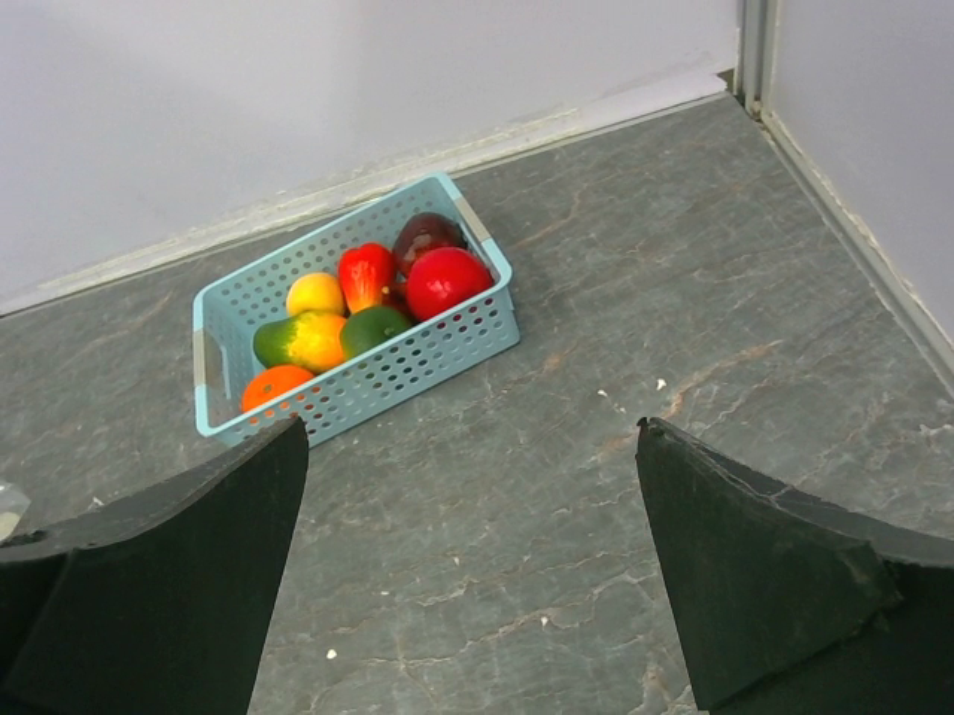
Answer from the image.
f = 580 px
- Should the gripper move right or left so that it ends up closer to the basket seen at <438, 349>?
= left
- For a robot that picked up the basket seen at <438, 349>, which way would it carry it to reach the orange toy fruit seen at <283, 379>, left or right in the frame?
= left
